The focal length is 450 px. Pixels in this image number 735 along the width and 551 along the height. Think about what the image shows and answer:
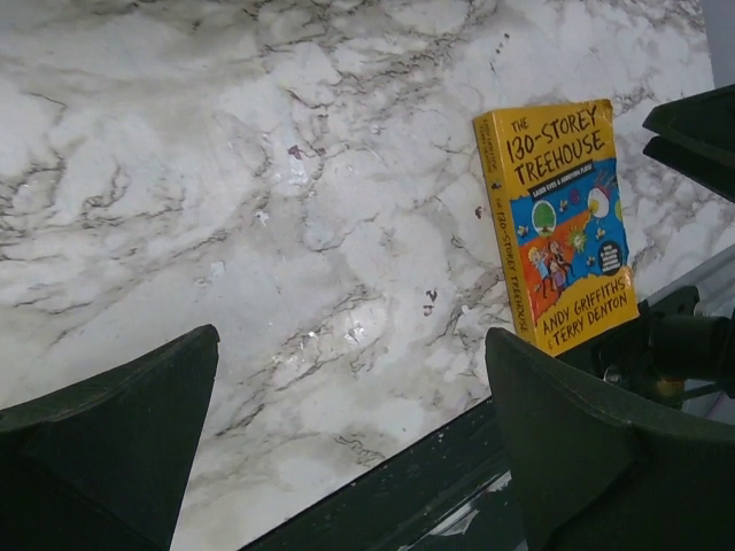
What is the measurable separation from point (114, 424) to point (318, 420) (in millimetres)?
199

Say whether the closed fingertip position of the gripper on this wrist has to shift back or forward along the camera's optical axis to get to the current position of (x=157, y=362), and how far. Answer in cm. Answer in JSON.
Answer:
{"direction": "back", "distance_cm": 4.0}

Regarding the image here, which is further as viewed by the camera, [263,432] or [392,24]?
[392,24]

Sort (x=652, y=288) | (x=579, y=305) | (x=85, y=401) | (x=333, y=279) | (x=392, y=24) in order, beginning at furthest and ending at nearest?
(x=652, y=288) > (x=579, y=305) > (x=392, y=24) > (x=333, y=279) > (x=85, y=401)

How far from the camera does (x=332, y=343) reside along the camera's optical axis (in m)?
0.284

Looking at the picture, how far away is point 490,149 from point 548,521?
29.2 cm

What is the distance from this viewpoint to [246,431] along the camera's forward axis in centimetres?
25.6

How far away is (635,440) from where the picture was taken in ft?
0.217

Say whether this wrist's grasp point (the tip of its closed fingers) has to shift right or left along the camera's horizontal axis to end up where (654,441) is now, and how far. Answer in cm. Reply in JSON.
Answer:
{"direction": "right", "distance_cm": 4.6}

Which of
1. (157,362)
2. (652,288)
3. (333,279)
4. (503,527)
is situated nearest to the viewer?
(157,362)

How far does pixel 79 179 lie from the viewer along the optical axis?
21.8cm

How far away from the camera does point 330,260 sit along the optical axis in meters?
0.285

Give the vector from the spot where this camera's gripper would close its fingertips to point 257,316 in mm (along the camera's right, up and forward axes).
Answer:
(-59, -2, 112)

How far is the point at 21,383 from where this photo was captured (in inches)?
8.02

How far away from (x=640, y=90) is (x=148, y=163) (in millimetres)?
493

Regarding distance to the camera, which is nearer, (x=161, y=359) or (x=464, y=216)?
(x=161, y=359)

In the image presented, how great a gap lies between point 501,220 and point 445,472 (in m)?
0.194

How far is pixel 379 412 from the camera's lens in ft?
0.987

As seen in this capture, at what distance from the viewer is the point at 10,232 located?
20.3cm

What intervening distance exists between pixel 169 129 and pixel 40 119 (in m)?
0.056

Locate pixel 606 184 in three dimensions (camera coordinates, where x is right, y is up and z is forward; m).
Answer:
(0.207, 0.085, 0.392)

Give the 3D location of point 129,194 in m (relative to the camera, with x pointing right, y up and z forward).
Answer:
(-0.124, 0.044, 0.228)

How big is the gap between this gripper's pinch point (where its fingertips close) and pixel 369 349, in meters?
0.151

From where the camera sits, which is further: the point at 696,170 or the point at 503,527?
the point at 503,527

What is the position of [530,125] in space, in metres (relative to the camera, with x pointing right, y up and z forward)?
(0.124, 0.122, 0.350)

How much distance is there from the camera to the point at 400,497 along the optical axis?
30.7cm

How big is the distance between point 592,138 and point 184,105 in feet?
1.065
